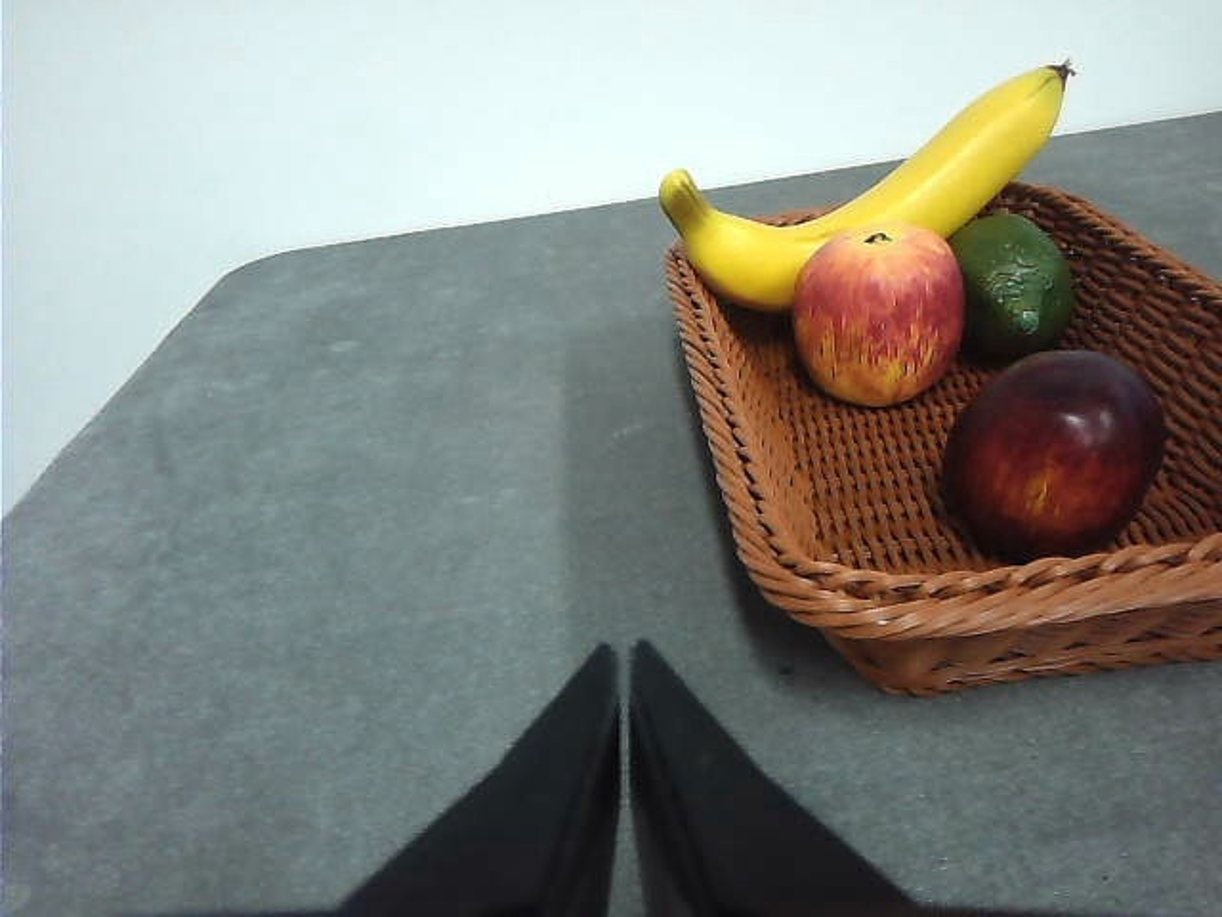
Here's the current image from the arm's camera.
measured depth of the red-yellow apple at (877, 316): 0.34 metres.
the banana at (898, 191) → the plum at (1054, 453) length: 0.19 metres.
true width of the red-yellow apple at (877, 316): 0.07 metres.
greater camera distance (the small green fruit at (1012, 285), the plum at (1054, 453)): The small green fruit.
